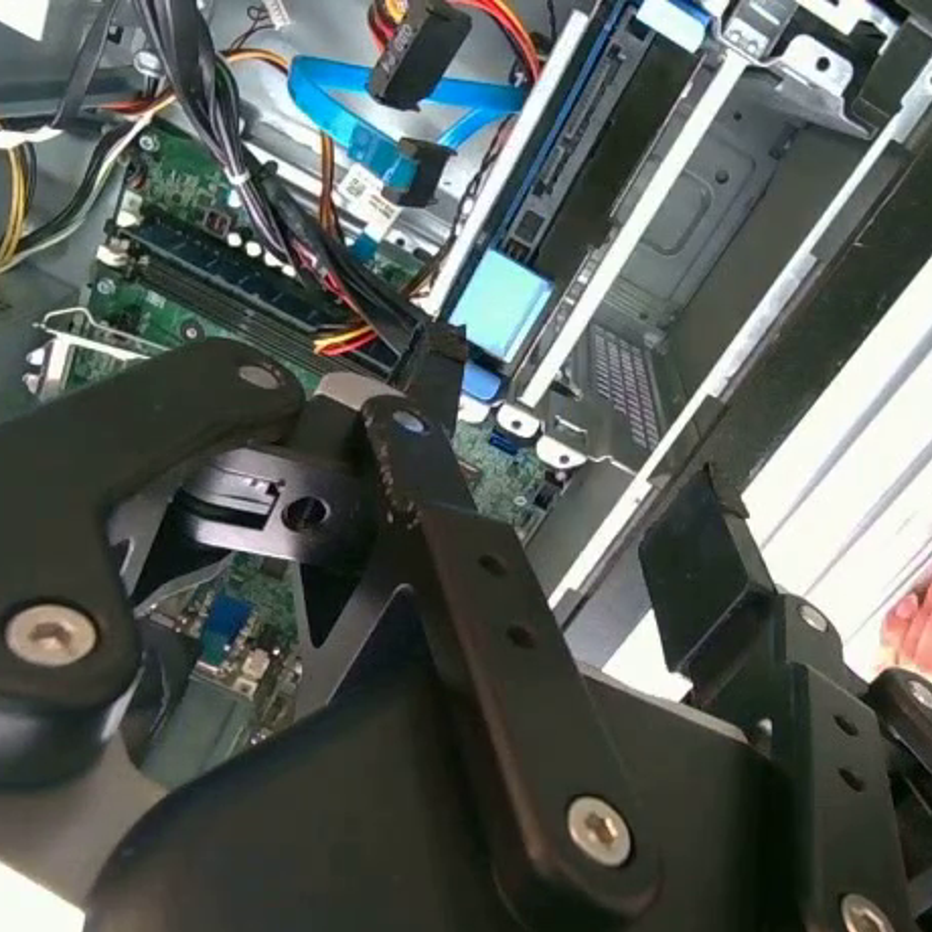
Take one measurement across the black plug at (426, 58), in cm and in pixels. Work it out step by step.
Physical size ≈ 1.4 cm
Edges: (392, 41), (446, 69)
Size in the image = sqrt((446 - 392)^2 + (69 - 41)^2) = 61 px
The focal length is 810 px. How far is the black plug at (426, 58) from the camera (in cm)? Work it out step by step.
Depth = focal length * physical size / size in the image = 810 * 1.4 / 61 = 18.6 cm
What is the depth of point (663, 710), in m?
0.089
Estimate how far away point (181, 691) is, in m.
0.418
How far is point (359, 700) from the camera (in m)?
0.073
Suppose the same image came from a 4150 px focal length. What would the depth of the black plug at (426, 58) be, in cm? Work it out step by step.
Depth = focal length * physical size / size in the image = 4150 * 1.4 / 61 = 95.2 cm
